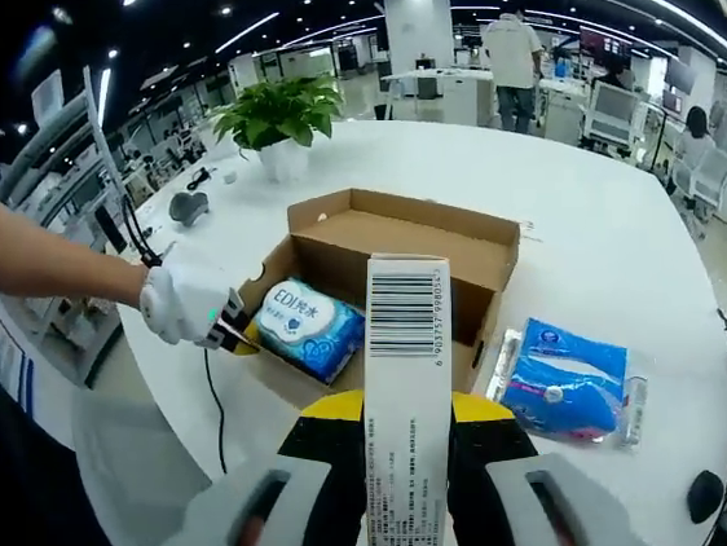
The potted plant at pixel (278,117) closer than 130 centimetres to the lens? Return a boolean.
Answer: True
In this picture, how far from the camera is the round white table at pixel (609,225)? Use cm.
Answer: 38.3
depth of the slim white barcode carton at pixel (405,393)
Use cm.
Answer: 8.3
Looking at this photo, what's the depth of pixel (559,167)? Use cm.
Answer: 56.6
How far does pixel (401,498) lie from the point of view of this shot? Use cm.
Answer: 6.9
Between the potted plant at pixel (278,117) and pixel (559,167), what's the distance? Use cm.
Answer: 76.7
